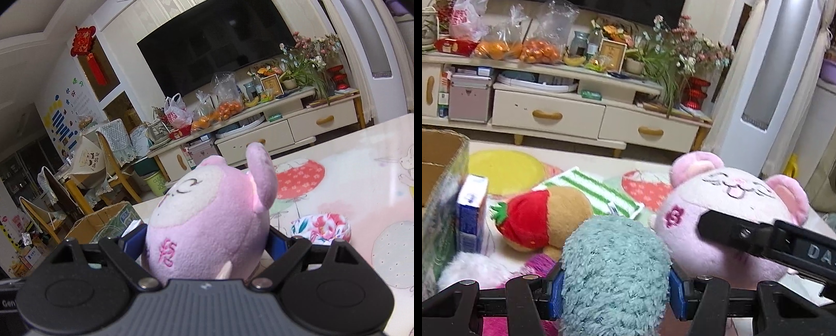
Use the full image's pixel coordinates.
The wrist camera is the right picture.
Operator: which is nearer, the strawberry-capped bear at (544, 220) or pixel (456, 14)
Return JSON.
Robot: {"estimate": "strawberry-capped bear at (544, 220)"}
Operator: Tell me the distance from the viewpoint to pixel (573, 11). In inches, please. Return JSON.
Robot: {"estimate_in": 46.0}
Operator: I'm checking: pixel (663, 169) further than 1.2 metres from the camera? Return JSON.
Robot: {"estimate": false}
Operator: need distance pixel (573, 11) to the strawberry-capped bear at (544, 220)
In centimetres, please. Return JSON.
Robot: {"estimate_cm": 118.6}
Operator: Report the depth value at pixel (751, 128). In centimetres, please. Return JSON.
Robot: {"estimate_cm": 146.1}
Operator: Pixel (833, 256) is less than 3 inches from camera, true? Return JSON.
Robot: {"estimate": false}
